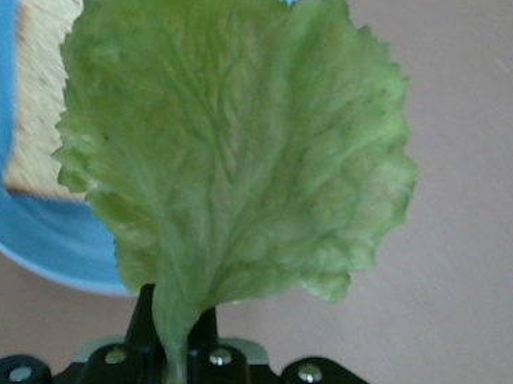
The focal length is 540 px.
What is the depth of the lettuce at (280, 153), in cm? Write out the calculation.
True span ~ 8.6 cm
Opposite edges: (102, 221), (401, 108)
Span in pixels = sqrt((401 - 102)**2 + (221 - 108)**2) = 320 px
Distance = focal length * true span / span in pixels = 540 * 8.6 / 320 = 14.5 cm
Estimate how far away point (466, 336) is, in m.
0.247
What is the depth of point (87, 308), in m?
0.264
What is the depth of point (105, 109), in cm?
13.8
